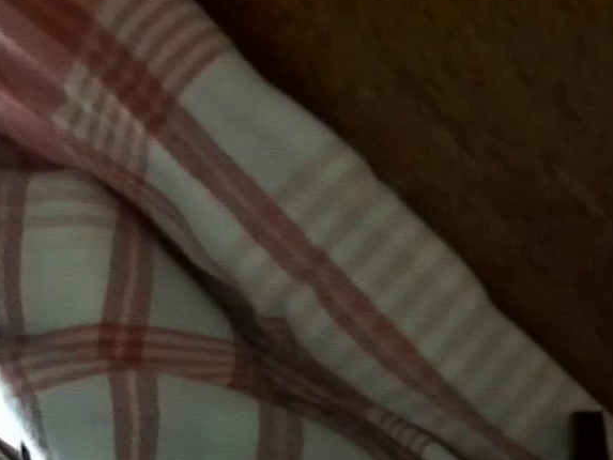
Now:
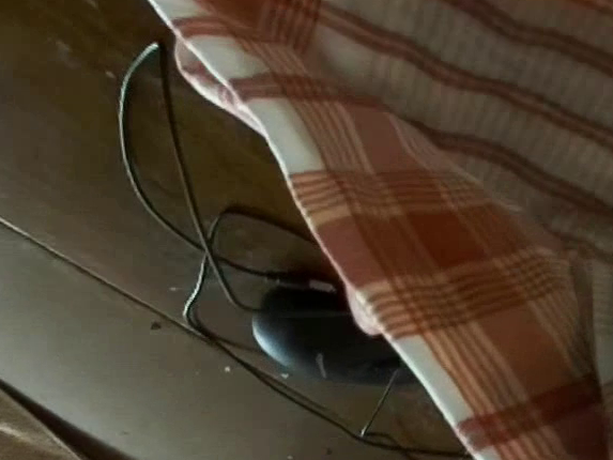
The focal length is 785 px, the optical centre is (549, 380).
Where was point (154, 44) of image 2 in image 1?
hidden
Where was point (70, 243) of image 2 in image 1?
hidden
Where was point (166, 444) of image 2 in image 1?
out of view
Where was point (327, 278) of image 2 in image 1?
out of view
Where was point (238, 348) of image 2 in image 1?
out of view
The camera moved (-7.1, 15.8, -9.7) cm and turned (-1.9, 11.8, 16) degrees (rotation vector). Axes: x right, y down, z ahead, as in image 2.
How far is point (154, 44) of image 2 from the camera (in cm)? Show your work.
Same point in image 1: hidden, so can't triangulate
Depth ~ 34.2 cm
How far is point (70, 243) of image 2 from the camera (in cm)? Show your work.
Same point in image 1: hidden, so can't triangulate
Depth ~ 45.4 cm
